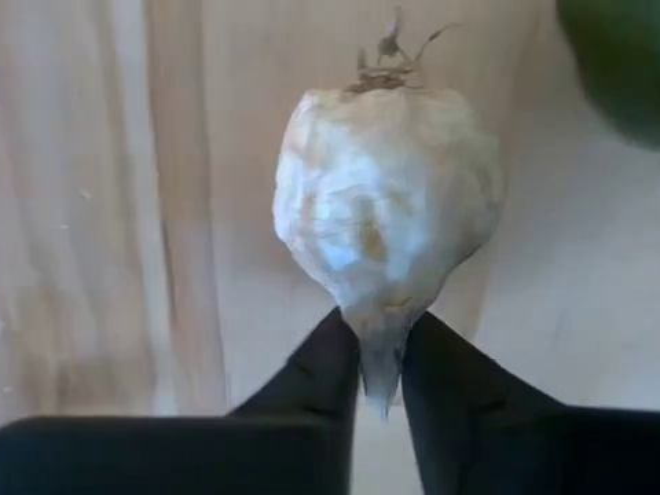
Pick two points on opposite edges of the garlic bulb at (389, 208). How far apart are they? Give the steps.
Real size ≈ 4.3 cm
Opposite edges: (282, 145), (470, 255)
Size in pixels = √((470 − 282)² + (255 − 145)²) = 218 px
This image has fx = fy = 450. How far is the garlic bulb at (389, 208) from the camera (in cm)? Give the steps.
Depth = focal length × real size ÷ size in pixels = 450 × 4.3 ÷ 218 = 8.9 cm
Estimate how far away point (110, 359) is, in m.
0.123
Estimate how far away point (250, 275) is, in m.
0.118
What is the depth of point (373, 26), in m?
0.099
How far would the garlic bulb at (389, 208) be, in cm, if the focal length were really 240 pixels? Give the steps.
Depth = focal length × real size ÷ size in pixels = 240 × 4.3 ÷ 218 = 4.7 cm
